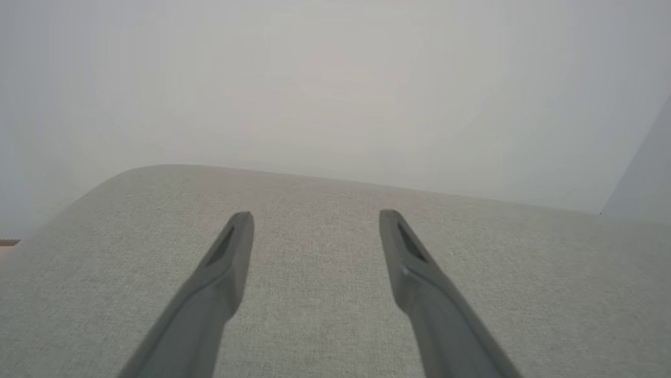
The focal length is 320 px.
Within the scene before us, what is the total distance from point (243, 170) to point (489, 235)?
336 millimetres

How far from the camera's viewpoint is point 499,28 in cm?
54.0

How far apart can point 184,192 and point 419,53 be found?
45.4cm

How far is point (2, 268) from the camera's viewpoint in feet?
0.88

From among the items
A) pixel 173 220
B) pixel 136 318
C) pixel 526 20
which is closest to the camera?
pixel 136 318

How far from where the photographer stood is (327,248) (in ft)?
1.06

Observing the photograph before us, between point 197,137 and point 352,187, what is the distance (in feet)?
1.25

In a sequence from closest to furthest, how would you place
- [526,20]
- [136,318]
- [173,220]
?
[136,318], [173,220], [526,20]

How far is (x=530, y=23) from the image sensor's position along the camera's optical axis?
0.53 meters

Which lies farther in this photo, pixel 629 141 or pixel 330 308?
pixel 629 141

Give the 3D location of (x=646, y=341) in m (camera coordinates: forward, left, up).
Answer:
(0.259, -0.247, -0.121)

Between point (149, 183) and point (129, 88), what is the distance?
29.2 cm

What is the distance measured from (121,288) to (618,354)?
0.39m

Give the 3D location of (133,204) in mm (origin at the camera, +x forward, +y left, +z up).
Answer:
(370, 242, -19)

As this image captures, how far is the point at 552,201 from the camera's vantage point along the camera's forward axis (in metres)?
0.73

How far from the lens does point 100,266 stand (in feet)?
0.91

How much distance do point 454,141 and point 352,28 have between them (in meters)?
0.30

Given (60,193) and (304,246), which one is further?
(60,193)

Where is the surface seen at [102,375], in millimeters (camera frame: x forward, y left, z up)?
(201, 151, -121)

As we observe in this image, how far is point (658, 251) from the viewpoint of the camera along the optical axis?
14.40 inches

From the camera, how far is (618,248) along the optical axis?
364 millimetres

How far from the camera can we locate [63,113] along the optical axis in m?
0.60
